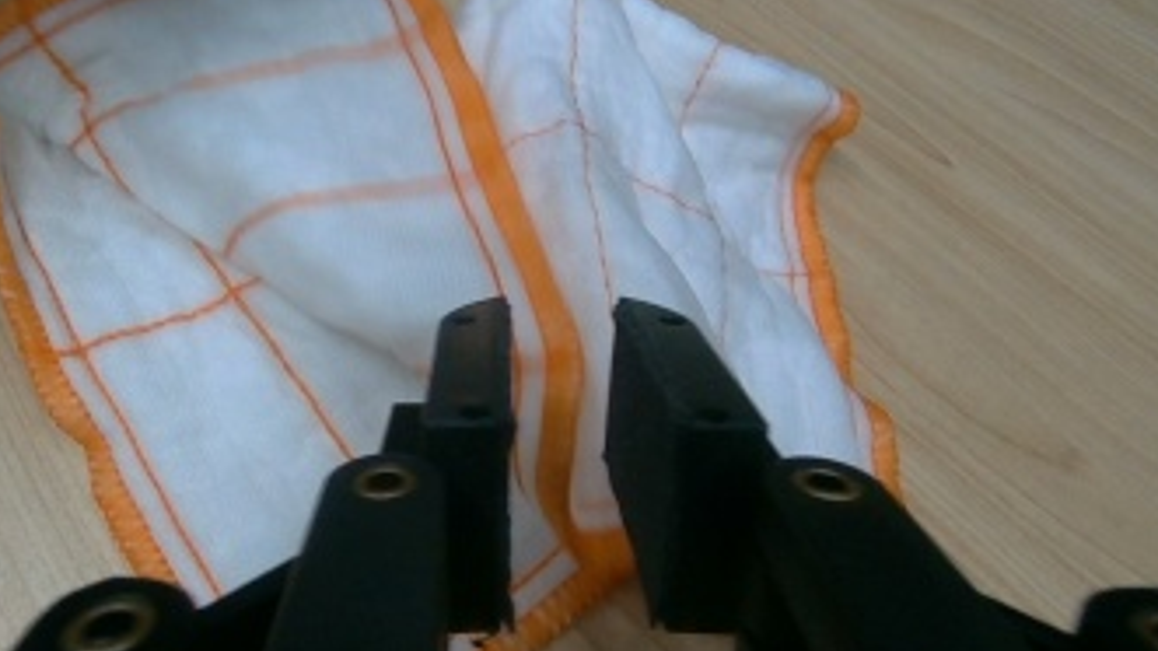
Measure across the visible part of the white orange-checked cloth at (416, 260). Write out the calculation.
Actual span ≈ 19.3 cm
Endpoints: (81, 440), (784, 64)
Apparent span = √((784 − 81)² + (440 − 64)²) = 797 px
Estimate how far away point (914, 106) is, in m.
0.239
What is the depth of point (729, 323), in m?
0.169
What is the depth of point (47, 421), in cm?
15.8
